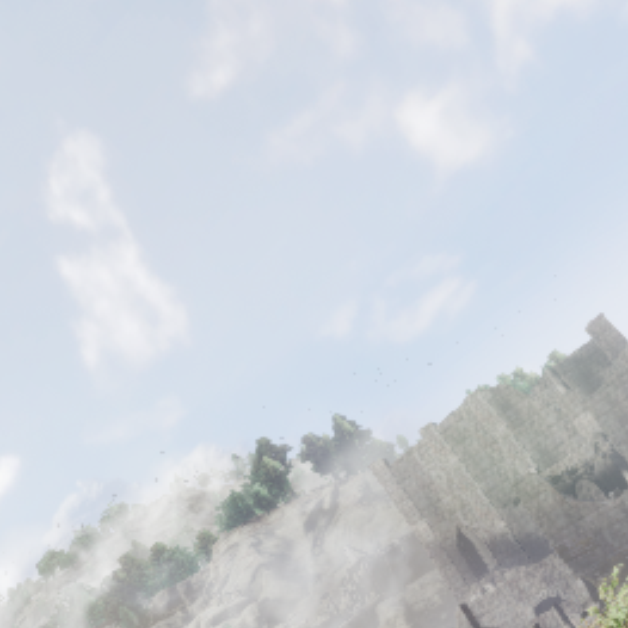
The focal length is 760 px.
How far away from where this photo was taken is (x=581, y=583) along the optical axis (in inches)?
1543

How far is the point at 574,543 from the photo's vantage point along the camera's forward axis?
4632 cm

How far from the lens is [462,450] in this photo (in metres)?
59.8

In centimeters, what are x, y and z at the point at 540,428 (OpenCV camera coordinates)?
(1639, 899, 5791)

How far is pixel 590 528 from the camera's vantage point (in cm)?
4613

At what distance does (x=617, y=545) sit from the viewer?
45.4 meters

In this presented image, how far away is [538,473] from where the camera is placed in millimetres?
48108

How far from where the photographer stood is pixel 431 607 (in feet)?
247

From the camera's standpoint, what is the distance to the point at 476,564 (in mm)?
57939

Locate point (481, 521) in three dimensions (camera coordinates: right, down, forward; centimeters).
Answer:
(1254, 1620, 5803)

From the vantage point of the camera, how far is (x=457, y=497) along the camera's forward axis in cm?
5917

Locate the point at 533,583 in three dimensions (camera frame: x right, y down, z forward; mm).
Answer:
(14941, 18841, 51959)
